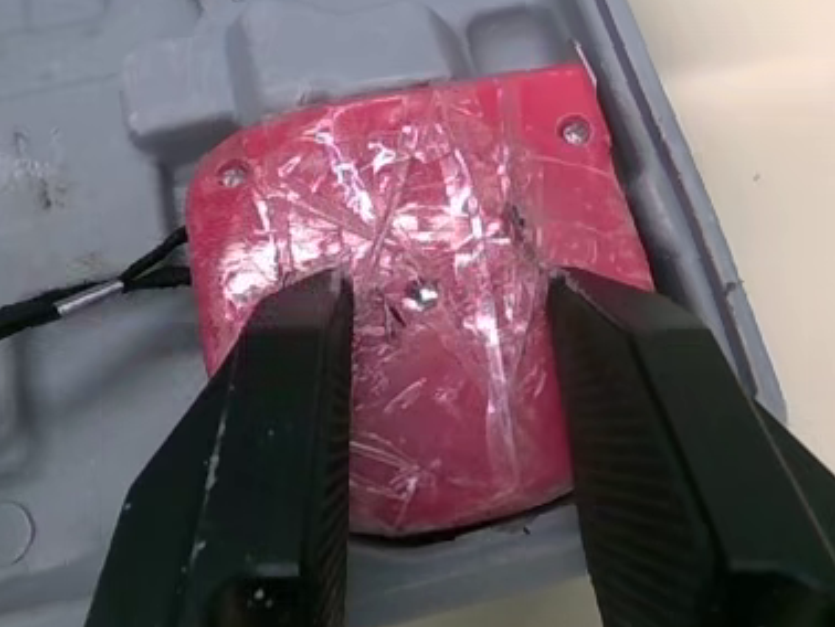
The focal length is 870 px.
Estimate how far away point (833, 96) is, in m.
0.141
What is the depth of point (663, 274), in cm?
11.2
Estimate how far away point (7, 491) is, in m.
0.114
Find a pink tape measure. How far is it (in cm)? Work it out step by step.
Location: (407, 202)
Opposite edges: (384, 94), (468, 523)
Size in the image = sqrt((468 - 384)**2 + (523 - 94)**2) = 437 px
Real size ~ 5.5 cm
Depth = focal length * real size / size in the image = 870 * 5.5 / 437 = 10.9 cm
